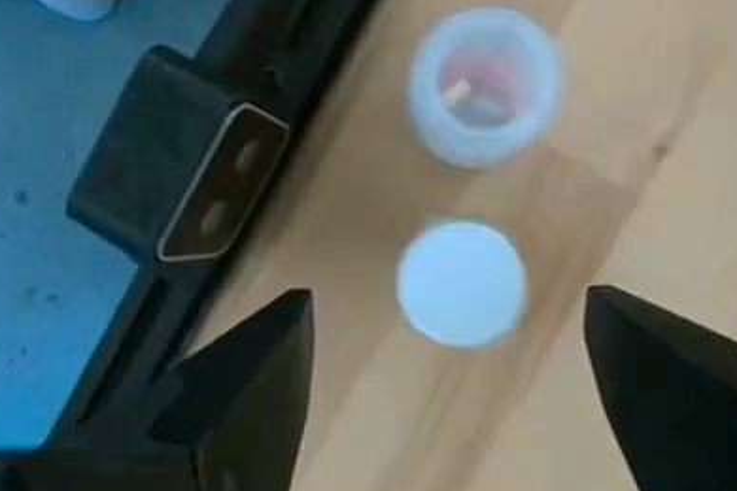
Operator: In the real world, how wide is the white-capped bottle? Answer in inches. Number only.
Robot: 1.1
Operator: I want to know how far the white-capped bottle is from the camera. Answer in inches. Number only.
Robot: 5.1
